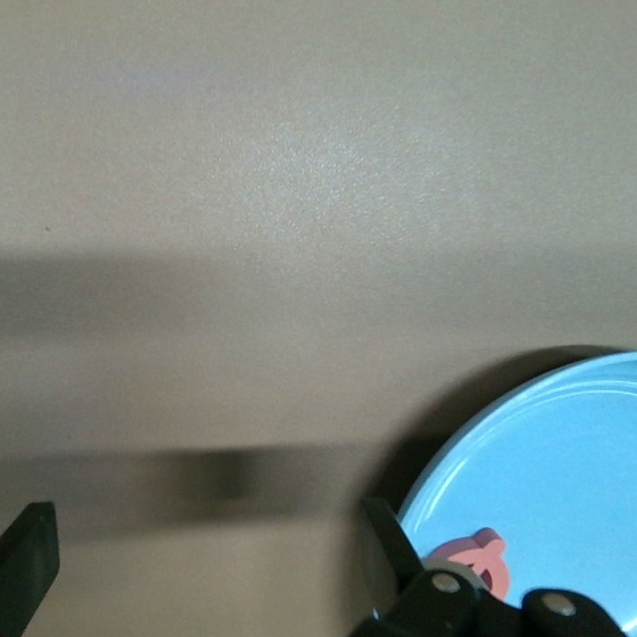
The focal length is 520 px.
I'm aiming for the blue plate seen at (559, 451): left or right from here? Right.
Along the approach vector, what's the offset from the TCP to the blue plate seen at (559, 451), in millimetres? 42 mm.
